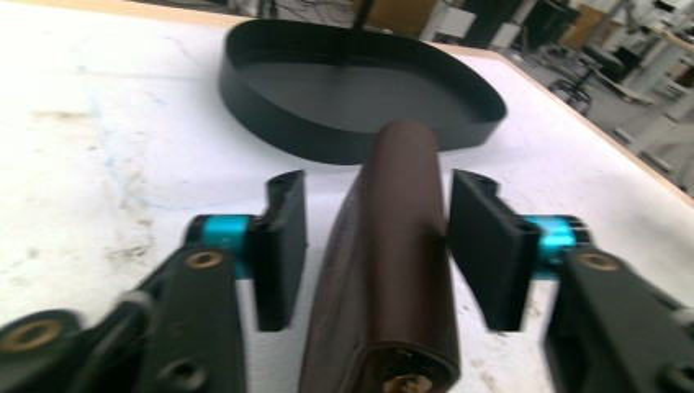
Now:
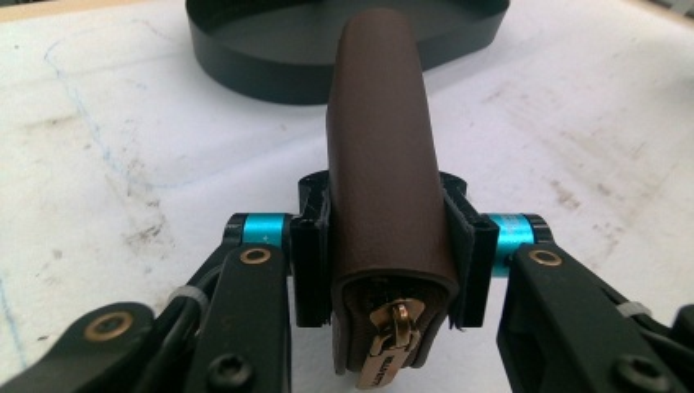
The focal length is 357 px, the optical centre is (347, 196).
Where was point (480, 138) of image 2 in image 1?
hidden
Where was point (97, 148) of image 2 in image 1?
[101, 152]
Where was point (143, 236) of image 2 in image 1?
[127, 254]
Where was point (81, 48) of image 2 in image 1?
[110, 50]
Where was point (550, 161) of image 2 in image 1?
hidden
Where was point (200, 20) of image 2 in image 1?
[233, 54]
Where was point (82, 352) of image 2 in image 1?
on the gripper
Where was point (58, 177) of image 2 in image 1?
[54, 172]
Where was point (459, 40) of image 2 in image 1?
[459, 135]
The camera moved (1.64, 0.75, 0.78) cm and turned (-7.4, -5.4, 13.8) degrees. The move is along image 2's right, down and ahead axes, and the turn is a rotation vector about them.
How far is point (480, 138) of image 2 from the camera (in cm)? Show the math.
Match in image 1: hidden, so can't triangulate
Depth by eye ≈ 23.4 cm
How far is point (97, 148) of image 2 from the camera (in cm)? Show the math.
Match in image 1: (101, 152)
Lens distortion: small
With the camera's turn undone = (101, 152) rotated by (7.4, 5.4, -13.8) degrees = (136, 163)
Shift in x = 136 − 97 = 39 px
Pixels from centre = 136 − 347 = -211 px
Depth = (focal length × move right − pixels from centre × move ahead) / shift = (357 × 1.64 − (-211) × 0.78) / 39 = (585.48 − (-164.58)) / 39 = 750.06 / 39 = 19.2 cm
